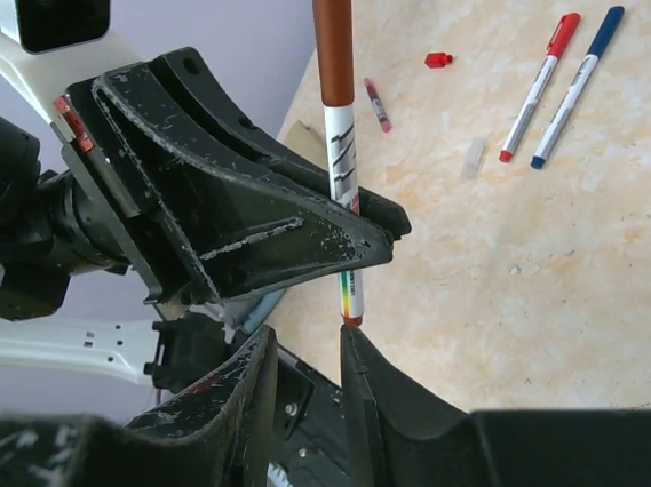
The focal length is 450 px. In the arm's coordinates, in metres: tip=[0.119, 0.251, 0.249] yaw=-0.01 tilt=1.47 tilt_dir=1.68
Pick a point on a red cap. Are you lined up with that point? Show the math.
Red cap: at (569, 22)
Going straight down, the gripper lands at: (585, 439)
Error right in the picture ≈ 0.093 m (measured parallel to the ground, though from here the point appears left of the landing spot)
Error up in the picture ≈ 0.333 m
Picture right, in the arm's axes = (cos(yaw), sin(yaw)) = (cos(-0.01), sin(-0.01)) = (1.000, -0.010)
Picture up, in the arm's axes = (-sin(yaw), cos(yaw)) = (0.010, 1.000)
Move = error right * picture right + error up * picture up = 0.093 * (1.000, -0.010) + 0.333 * (0.010, 1.000) = (0.096, 0.332) m
New position = tip + move = (0.119, 0.251) + (0.096, 0.332) = (0.215, 0.583) m
Distance to move = sqrt(0.096^2 + 0.332^2) = 0.346 m
Lined up (within 0.02 m)? 0.346 >= 0.02, so no
